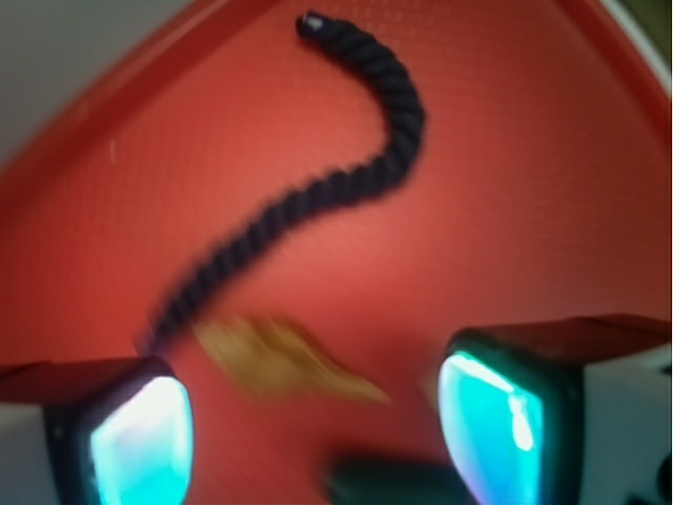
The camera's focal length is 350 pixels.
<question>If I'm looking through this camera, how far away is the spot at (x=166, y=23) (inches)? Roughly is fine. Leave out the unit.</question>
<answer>6</answer>
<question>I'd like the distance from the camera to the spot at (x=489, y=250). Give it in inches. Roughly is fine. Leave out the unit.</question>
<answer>6</answer>
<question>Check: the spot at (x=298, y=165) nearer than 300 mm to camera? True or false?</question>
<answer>true</answer>
